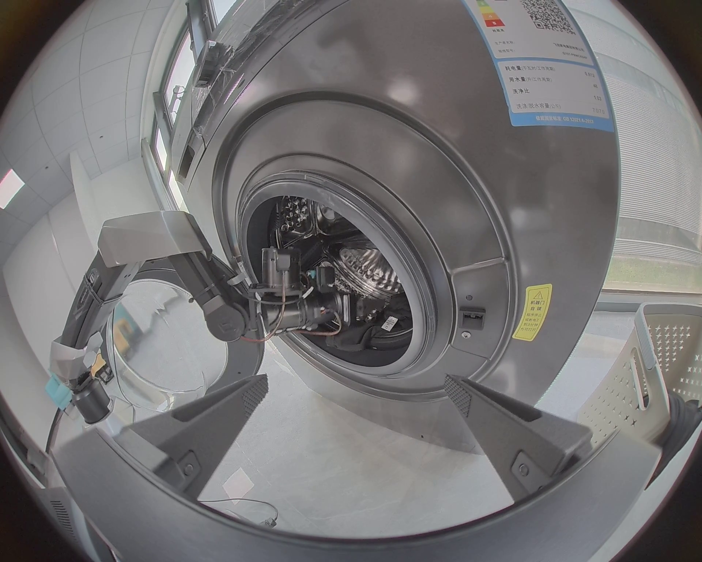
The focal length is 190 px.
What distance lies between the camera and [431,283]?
152 millimetres

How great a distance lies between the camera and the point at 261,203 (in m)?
0.200

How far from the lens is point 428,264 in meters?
0.144

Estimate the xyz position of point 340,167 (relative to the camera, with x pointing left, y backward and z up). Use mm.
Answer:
(8, -136, 90)

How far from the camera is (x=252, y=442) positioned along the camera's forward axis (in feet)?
1.616

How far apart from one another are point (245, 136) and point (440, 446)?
0.703 meters

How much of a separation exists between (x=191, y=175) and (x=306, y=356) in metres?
0.446

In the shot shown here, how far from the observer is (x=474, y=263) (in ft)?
0.398

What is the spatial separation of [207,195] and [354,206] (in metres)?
0.289

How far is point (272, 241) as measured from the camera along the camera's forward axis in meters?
0.346

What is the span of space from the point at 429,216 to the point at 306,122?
0.398ft

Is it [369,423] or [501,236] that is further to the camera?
[369,423]

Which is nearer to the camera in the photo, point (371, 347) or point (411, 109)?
point (411, 109)

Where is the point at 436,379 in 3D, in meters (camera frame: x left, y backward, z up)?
(-0.109, -0.214, -0.126)

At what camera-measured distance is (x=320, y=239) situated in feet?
1.969

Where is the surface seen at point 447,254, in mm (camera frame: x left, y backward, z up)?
(-71, -132, 19)

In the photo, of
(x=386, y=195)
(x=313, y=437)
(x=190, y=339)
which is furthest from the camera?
(x=313, y=437)

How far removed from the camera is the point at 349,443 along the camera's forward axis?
44.5cm

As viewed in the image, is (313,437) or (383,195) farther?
(313,437)

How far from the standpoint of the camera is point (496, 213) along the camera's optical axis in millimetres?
92

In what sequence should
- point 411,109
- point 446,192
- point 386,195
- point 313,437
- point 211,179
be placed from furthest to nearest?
point 313,437 → point 211,179 → point 386,195 → point 446,192 → point 411,109

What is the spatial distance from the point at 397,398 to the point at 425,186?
0.322 m

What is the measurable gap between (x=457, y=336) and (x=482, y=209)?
0.120 metres
